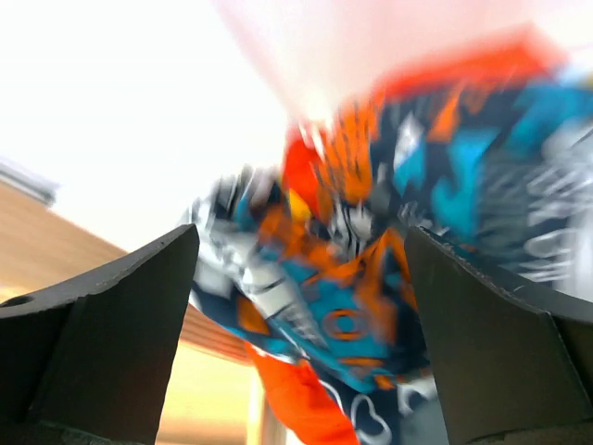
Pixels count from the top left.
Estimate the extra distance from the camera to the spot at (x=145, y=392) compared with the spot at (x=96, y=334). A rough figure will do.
About 1 in

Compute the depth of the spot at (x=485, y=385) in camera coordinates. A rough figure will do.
About 4 in

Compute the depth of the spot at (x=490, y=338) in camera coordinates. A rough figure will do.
About 3 in

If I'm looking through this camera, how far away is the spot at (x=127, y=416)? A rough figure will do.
About 4 in

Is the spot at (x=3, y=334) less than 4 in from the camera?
Yes

